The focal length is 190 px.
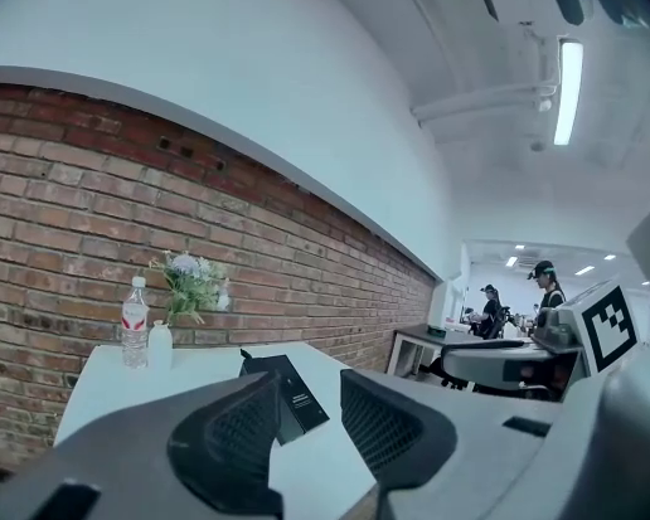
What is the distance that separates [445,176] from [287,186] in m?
2.822

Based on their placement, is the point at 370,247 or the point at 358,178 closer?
the point at 358,178

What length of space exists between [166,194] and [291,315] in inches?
26.35

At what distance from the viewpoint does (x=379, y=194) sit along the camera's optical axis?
3.539 feet

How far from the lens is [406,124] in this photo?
4.758 feet

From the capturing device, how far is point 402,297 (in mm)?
1788

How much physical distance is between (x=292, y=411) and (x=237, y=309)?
444 mm

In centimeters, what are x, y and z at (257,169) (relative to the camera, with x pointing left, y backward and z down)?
(25.5, -68.5, -35.7)

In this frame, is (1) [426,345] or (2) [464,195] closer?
(1) [426,345]

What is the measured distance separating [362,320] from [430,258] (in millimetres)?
1172

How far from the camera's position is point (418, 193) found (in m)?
1.601

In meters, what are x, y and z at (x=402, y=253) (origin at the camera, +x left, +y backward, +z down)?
(-0.706, -1.692, -0.064)

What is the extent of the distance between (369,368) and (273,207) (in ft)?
4.655

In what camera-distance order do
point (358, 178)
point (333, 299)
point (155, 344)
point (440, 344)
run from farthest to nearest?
point (440, 344) → point (333, 299) → point (358, 178) → point (155, 344)

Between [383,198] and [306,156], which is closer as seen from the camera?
[306,156]

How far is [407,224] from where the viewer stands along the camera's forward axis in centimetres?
139.5

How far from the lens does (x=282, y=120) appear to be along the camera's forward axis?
594 mm

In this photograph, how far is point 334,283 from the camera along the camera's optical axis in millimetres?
1028

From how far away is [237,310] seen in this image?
63.9 centimetres

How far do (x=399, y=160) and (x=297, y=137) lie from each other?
0.966 meters

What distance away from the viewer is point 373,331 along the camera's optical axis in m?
1.399

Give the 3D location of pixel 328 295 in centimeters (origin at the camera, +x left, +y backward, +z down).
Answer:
(-1.8, -99.5, 18.6)

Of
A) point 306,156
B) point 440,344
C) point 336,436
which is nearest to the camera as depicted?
point 336,436
